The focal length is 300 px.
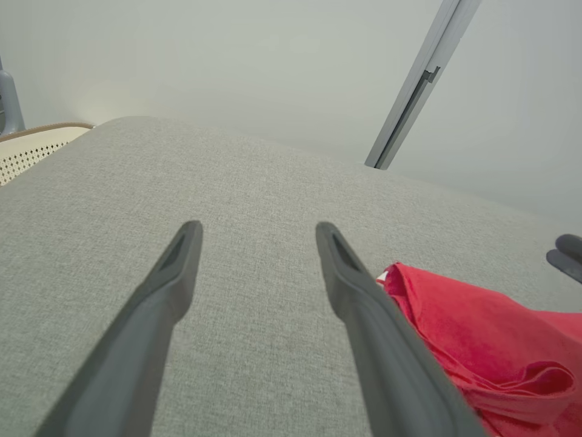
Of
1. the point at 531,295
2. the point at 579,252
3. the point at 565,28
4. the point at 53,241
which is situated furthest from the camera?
the point at 565,28

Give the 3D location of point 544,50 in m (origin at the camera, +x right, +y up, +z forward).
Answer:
(0.521, 0.346, 0.609)

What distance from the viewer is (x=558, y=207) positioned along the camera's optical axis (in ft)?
2.70

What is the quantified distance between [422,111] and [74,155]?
2.316 ft

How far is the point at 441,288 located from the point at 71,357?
25.2cm

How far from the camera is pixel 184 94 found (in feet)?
2.32

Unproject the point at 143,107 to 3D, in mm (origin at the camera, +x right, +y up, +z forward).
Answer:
(-386, 290, 736)

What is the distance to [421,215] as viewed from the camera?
15.00 inches

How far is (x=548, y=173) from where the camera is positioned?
77.1cm

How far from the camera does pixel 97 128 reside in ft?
1.34

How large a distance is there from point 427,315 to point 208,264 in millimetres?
166

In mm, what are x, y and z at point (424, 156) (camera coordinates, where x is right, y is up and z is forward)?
(338, 159, 775)

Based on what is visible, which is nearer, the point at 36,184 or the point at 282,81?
the point at 36,184

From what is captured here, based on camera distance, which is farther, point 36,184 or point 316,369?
point 36,184

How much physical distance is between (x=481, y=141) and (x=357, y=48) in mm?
379

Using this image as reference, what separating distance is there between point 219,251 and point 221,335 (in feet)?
0.24

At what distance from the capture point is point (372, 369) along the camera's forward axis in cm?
6.6

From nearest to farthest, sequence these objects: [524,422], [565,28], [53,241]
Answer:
[524,422], [53,241], [565,28]

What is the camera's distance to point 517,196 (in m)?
0.82

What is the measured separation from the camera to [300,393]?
186mm

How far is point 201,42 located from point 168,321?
0.72m

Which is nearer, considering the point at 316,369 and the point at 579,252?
the point at 579,252

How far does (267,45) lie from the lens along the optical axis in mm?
633
